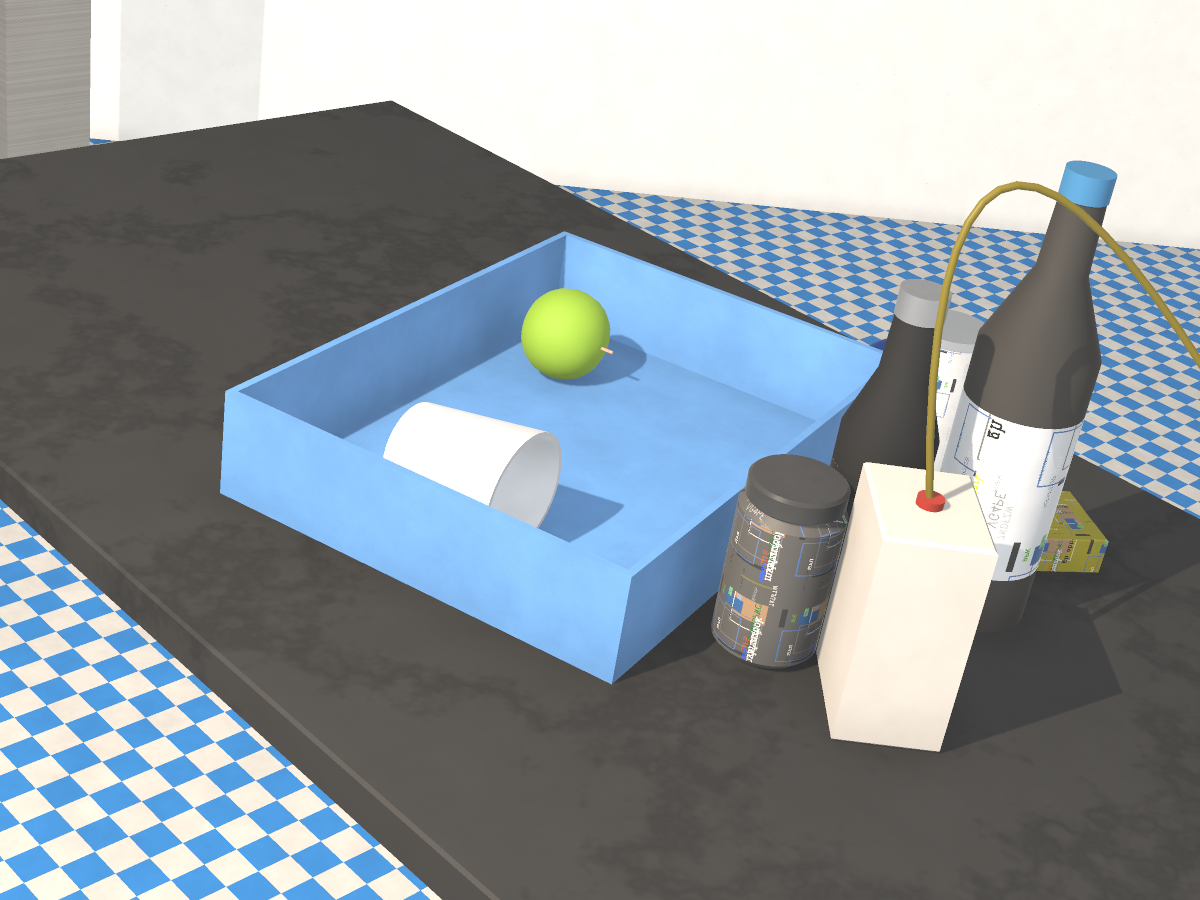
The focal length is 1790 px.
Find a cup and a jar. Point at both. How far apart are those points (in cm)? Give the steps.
Cup: at (480, 458), depth ~ 109.7 cm
Jar: at (781, 561), depth ~ 103.8 cm
Difference in the image plane ~ 18.8 cm
Depth difference = 109.7 - 103.8 = 5.9 cm
Total distance = sqrt(difference in the image plane**2 + depth difference**2) = sqrt(18.8**2 + 5.9**2) = 19.7 cm
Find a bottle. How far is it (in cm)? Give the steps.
Position in the image: (1032, 394)
Edge pixels: (960, 399), (1078, 436)
Apparent size = sqrt((1078 - 960)**2 + (436 - 399)**2) = 124 px
Physical size ~ 7.4 cm
Distance from the camera = focal length * physical size / apparent size = 1790 * 7.4 / 124 = 106.8 cm
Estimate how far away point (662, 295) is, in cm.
140.6
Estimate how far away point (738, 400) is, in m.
1.384
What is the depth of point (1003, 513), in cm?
110.8
